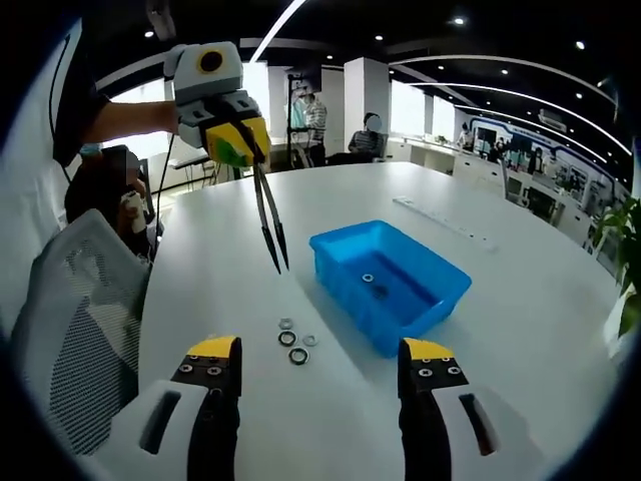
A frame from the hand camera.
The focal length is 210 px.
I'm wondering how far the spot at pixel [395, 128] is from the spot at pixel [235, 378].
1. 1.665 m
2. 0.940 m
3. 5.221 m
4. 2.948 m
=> 3.
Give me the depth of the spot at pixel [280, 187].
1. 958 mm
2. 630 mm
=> 2.
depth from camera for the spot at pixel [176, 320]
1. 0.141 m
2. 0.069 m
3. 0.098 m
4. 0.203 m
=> 4.
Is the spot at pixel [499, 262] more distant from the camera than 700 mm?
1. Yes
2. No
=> 2.
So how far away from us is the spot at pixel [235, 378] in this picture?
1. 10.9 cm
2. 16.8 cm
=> 1.
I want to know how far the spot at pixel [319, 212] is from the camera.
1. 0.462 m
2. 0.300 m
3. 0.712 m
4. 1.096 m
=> 1.
